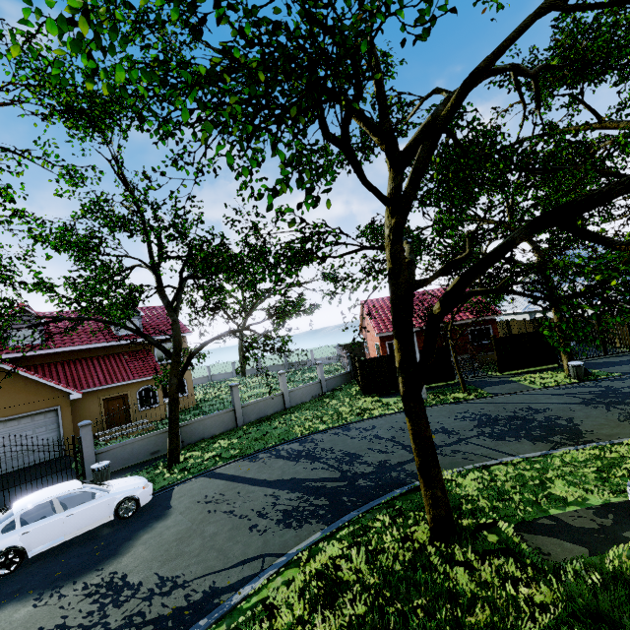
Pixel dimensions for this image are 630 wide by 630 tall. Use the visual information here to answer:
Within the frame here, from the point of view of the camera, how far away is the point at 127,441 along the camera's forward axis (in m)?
14.8

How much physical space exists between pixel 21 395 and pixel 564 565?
21482mm

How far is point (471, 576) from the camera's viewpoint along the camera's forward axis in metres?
5.53

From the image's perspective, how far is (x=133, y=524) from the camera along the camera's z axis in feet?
31.5

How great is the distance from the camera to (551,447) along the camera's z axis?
33.4 ft

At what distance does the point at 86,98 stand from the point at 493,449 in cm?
1724

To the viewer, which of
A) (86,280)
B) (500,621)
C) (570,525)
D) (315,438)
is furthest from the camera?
(315,438)

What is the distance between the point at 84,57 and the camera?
345cm

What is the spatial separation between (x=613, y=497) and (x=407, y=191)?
325 inches

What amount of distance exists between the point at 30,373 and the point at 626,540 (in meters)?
22.4

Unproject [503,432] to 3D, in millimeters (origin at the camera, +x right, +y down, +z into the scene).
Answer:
(7125, 4446, 11906)

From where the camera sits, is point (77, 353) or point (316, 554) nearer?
point (316, 554)

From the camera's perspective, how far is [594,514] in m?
6.71

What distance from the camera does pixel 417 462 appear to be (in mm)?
6648

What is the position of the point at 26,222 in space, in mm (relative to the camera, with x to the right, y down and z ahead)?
(-11372, -3623, 12398)

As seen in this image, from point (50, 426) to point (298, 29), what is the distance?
66.9ft

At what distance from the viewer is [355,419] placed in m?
16.5

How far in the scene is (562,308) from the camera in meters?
5.84

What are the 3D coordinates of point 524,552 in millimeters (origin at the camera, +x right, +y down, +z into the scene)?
(3940, 4478, 5934)

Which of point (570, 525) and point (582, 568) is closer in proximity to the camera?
point (582, 568)

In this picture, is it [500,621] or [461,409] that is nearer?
[500,621]

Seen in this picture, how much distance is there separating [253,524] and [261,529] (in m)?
0.39

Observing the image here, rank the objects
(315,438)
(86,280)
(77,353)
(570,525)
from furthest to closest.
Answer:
(77,353)
(315,438)
(86,280)
(570,525)
